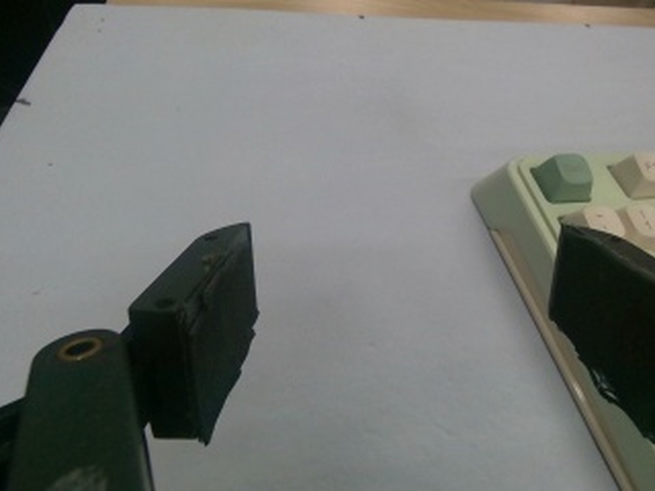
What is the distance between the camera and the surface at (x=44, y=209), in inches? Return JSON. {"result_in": 7.6}
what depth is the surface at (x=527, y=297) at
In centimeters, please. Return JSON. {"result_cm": 17.0}
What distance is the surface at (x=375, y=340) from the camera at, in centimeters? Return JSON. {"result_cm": 15.9}
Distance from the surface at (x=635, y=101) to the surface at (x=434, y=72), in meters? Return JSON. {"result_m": 0.139}
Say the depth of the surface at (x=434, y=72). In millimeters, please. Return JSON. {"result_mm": 291}
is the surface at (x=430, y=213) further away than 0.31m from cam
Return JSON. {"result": false}
